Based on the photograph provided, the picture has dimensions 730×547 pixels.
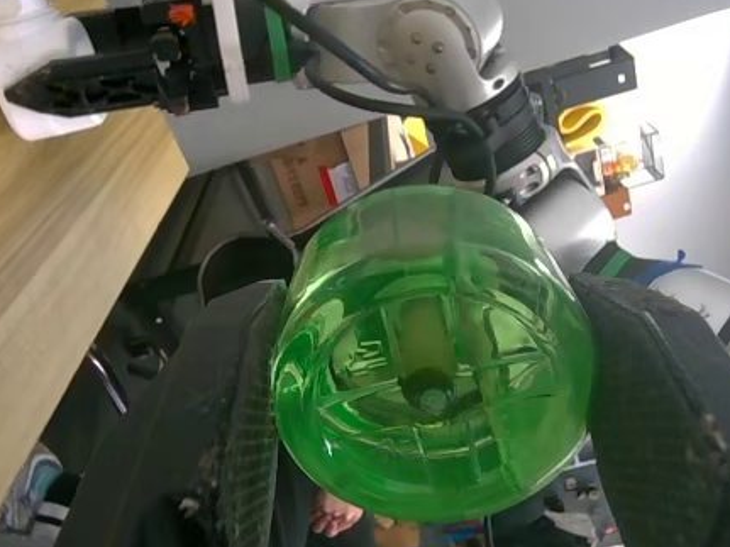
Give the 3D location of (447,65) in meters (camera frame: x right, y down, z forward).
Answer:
(0.042, -0.107, 0.335)

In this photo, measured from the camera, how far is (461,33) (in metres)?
0.323

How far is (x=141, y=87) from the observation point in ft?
1.123

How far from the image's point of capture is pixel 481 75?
345 mm

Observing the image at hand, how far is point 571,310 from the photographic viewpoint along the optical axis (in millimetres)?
84

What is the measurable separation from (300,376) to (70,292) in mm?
335

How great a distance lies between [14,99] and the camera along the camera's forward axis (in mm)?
334

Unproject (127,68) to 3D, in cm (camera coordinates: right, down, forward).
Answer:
(-12.1, -10.5, 33.5)

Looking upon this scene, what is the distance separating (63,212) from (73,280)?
41 mm

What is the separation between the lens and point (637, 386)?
0.075 m

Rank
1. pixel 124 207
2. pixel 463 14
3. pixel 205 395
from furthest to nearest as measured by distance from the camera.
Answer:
pixel 124 207 → pixel 463 14 → pixel 205 395

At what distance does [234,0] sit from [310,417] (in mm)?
292

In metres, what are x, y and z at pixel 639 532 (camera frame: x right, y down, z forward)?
(0.031, 0.030, 0.076)

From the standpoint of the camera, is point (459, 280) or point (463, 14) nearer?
point (459, 280)

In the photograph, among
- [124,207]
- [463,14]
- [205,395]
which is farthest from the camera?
[124,207]

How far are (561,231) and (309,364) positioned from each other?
1.074 ft

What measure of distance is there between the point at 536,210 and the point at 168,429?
13.94 inches

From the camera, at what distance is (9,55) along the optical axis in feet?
1.088

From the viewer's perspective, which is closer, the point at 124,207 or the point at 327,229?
the point at 327,229

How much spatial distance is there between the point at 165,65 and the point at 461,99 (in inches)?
6.07

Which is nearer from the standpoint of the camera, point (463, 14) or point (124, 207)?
point (463, 14)

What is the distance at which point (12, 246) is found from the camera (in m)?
0.343

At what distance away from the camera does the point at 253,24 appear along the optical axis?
334mm
